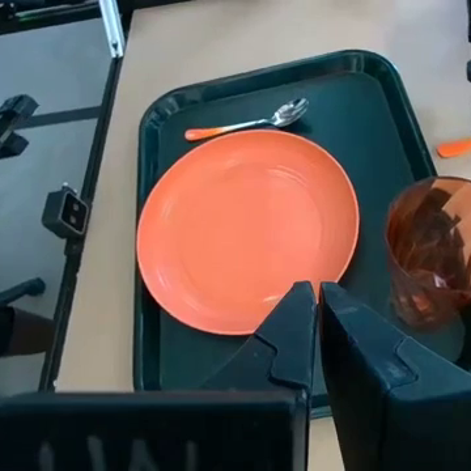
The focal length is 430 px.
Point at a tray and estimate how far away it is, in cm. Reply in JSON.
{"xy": [359, 119], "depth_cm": 55.7}
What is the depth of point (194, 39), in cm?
69.0
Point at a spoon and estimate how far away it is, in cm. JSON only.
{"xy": [289, 113], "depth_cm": 57.0}
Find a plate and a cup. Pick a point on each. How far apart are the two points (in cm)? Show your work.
Plate: pixel (249, 224), depth: about 50.0 cm
Cup: pixel (452, 229), depth: about 37.8 cm
Difference in the image plane: about 19.1 cm
Depth difference = 50.0 - 37.8 = 12.2 cm
Straight-line distance = sqrt(difference in the image plane^2 + depth difference^2) = sqrt(19.1^2 + 12.2^2) = 22.7 cm
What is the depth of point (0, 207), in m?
1.57
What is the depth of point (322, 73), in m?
0.60
